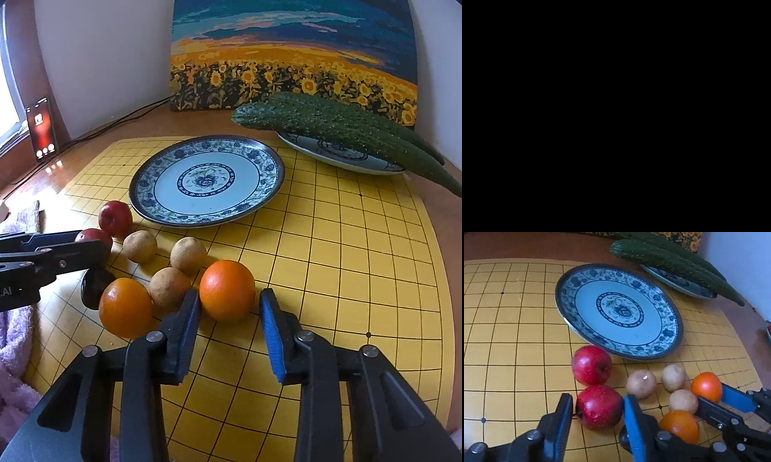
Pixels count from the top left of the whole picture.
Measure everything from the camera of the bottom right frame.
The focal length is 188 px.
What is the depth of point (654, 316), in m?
0.215
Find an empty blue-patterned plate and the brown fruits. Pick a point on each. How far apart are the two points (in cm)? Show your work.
Empty blue-patterned plate: at (619, 314), depth: about 20.1 cm
Brown fruits: at (641, 384), depth: about 13.6 cm
Difference across the image: about 6.6 cm
Depth difference = 20.1 - 13.6 = 6.5 cm
Distance = sqrt(difference across the image^2 + depth difference^2) = sqrt(6.6^2 + 6.5^2) = 9.3 cm
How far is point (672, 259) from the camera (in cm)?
23.2
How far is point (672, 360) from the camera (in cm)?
18.8
